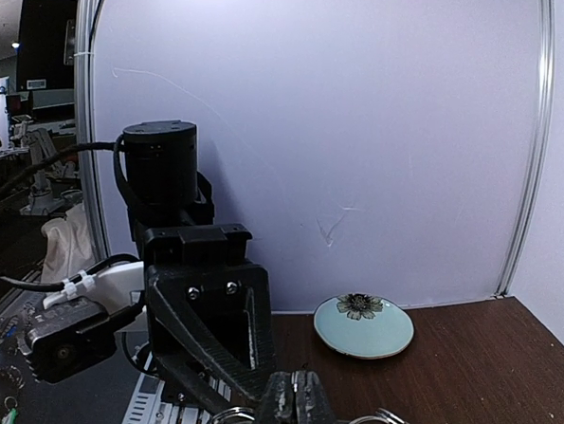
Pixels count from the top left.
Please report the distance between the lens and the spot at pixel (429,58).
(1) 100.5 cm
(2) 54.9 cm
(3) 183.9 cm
(2) 54.9 cm
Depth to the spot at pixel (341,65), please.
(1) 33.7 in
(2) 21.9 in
(2) 21.9 in
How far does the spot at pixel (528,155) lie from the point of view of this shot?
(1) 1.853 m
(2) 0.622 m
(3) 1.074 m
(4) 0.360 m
(2) 0.622 m
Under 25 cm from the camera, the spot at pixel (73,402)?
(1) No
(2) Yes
(1) No
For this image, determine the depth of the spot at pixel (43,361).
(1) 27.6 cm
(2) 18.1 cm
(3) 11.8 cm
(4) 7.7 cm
(3) 11.8 cm
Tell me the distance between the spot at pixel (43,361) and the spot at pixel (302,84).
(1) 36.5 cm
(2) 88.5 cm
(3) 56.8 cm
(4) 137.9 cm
(3) 56.8 cm
